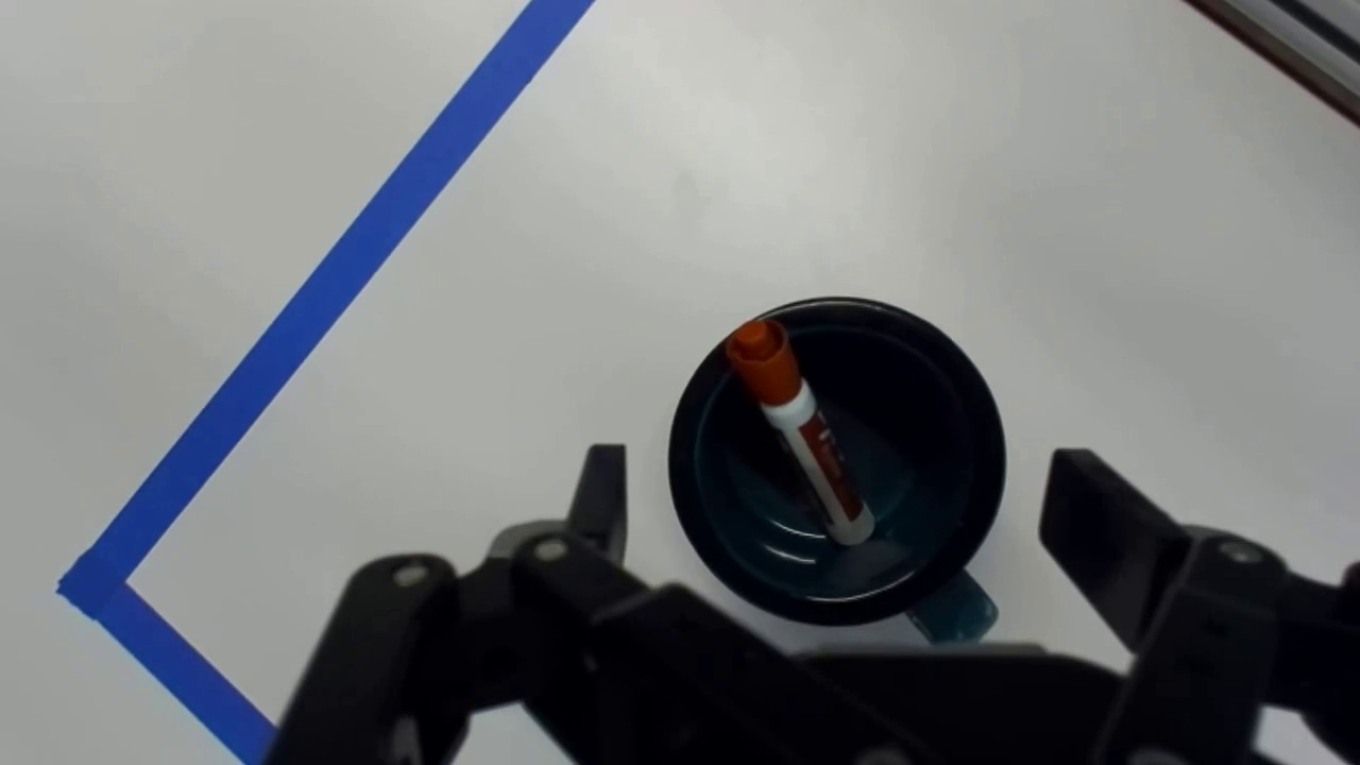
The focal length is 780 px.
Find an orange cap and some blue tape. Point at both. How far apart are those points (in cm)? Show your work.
Orange cap: pixel (762, 359), depth ≈ 22.7 cm
Blue tape: pixel (91, 585), depth ≈ 36.8 cm
Difference in the image plane ≈ 31.9 cm
Depth difference = 36.8 − 22.7 = 14.1 cm
Total distance = √(difference in the image plane² + depth difference²) = √(31.9² + 14.1²) = 34.9 cm
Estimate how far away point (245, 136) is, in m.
0.363
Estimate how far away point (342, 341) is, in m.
0.355
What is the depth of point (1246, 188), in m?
0.313
